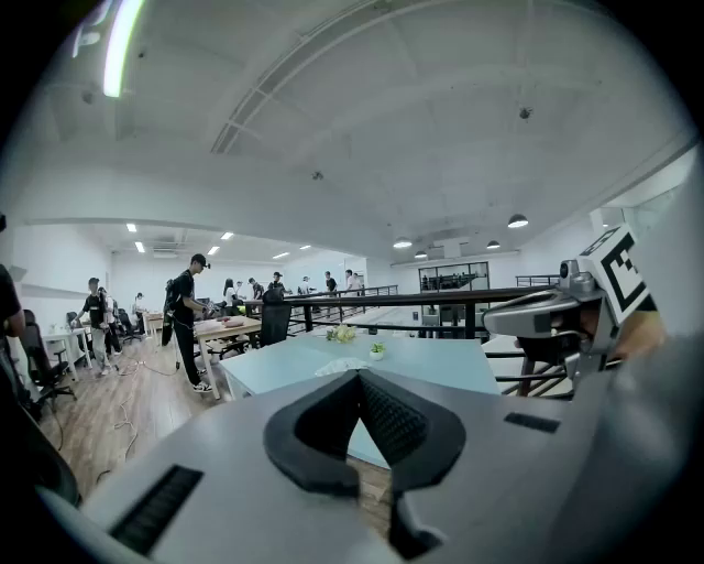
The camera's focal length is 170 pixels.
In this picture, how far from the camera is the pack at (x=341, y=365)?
0.61 meters
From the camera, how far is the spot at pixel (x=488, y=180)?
2.82 meters
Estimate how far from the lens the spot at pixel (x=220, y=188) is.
1.91 meters
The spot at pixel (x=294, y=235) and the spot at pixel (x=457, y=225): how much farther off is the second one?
1.88 meters
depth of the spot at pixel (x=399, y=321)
7.10 meters
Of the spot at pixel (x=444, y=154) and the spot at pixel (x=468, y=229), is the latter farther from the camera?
yes
